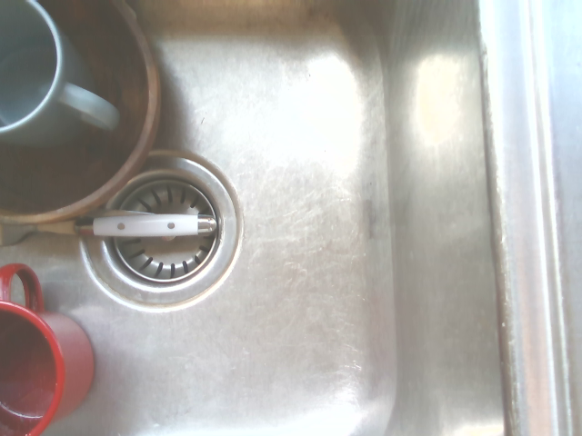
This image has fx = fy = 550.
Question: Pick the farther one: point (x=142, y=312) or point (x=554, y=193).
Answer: point (x=142, y=312)

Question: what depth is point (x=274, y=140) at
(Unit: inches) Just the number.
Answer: 16.0

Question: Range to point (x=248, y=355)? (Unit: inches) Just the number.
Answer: 15.5

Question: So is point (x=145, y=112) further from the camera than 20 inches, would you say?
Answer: No

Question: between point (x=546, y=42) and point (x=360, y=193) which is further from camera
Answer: point (x=360, y=193)

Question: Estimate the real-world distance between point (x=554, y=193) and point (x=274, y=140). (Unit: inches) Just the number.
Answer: 9.4

